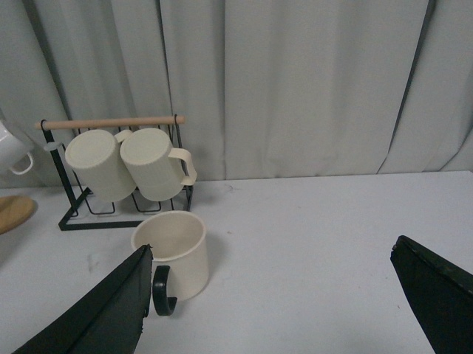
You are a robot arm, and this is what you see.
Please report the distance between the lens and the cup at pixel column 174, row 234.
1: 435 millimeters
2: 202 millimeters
1
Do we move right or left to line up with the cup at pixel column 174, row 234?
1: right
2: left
2
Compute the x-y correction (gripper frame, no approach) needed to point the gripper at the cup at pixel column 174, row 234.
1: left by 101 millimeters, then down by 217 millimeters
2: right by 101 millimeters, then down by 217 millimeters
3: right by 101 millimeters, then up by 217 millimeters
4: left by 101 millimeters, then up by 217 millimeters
1
